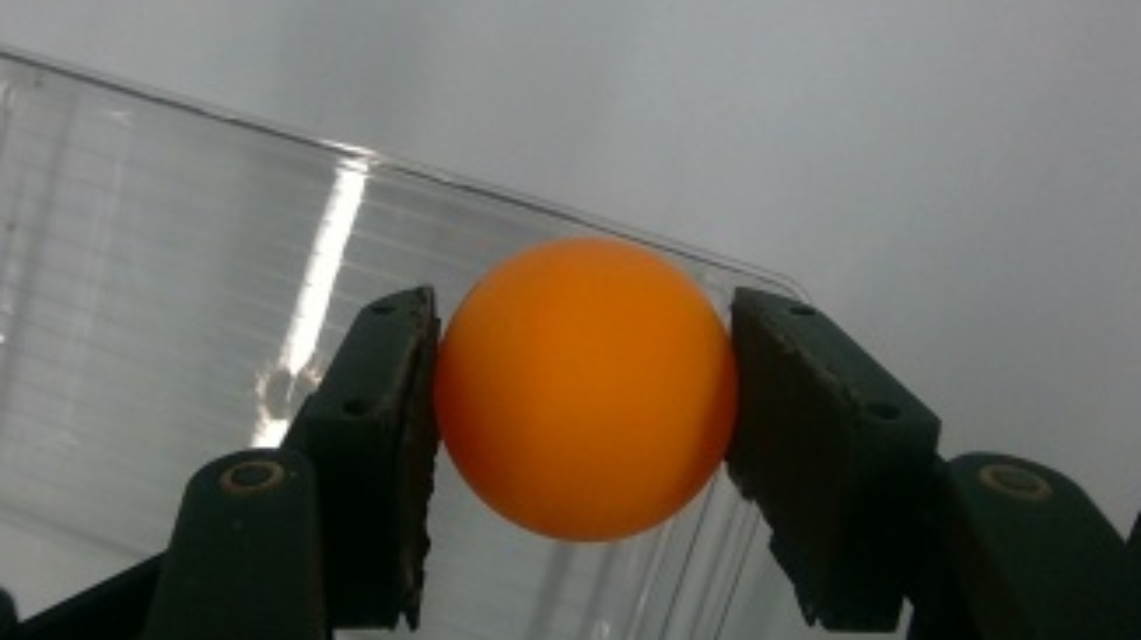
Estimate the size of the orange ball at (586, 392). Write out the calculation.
Real span ≈ 3.3 cm
Edge pixels: (586, 239), (586, 540)
Span in pixels = 540 - 239 = 301 px
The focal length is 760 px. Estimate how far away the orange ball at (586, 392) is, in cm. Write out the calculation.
Depth = focal length · real span / span in pixels = 760 · 3.3 / 301 = 8.3 cm
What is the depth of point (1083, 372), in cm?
21.8
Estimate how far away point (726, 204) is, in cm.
22.8
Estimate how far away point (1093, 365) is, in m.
0.217
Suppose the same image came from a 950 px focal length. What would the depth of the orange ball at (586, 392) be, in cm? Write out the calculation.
Depth = focal length · real span / span in pixels = 950 · 3.3 / 301 = 10.4 cm
